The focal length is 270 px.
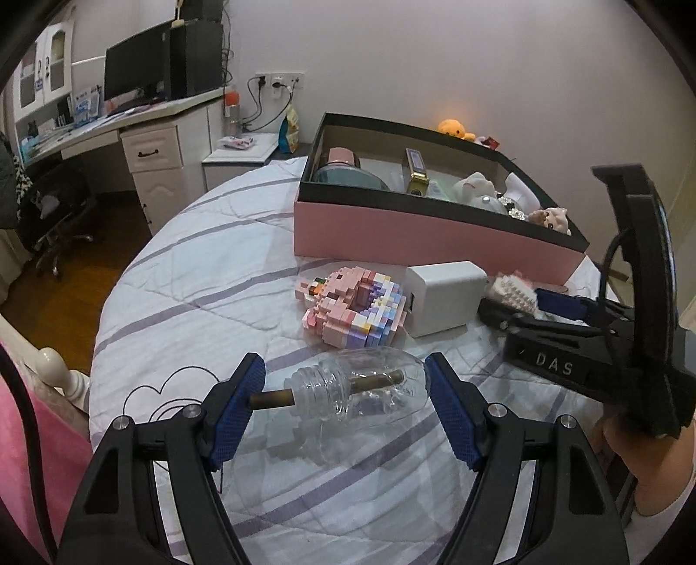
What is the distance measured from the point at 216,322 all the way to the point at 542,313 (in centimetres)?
24.7

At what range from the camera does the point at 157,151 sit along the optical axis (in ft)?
2.42

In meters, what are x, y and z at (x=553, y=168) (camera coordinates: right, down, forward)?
(1.303, -0.723, 1.144)

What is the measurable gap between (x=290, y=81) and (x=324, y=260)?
50.01 inches

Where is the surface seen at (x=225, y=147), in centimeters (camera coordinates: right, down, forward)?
(-53.3, -63.5, 102.7)

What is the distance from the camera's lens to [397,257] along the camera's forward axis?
0.19m

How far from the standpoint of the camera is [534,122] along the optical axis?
975mm

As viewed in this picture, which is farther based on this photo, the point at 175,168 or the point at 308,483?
the point at 175,168

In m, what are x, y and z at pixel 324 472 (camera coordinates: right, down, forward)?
(-0.008, 0.082, 0.097)

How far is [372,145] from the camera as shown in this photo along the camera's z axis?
332 mm

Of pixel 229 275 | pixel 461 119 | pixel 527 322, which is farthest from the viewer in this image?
pixel 461 119

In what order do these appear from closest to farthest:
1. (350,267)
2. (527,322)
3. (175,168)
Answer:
(527,322) < (350,267) < (175,168)

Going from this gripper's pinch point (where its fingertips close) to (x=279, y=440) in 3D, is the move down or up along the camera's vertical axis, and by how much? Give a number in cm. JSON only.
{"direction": "down", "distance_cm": 3.5}

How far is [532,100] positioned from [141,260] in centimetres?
168.5

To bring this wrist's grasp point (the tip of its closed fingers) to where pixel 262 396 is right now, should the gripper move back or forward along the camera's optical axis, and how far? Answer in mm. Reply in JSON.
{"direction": "back", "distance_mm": 39}

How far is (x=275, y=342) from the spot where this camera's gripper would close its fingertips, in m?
0.04

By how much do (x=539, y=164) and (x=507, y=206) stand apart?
1.53 meters

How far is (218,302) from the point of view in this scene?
5.98 inches

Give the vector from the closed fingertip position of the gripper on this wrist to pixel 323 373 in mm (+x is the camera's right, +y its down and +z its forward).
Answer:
(-7, 1, -26)

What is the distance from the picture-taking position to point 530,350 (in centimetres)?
10.5

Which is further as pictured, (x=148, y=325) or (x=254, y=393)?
(x=148, y=325)

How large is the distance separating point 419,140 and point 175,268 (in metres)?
0.34

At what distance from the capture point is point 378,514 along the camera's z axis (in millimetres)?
84

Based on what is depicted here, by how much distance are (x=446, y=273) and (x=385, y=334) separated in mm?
49

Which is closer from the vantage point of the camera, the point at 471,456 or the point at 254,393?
the point at 471,456

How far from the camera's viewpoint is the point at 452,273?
0.14m

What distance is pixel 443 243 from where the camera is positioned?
0.598ft
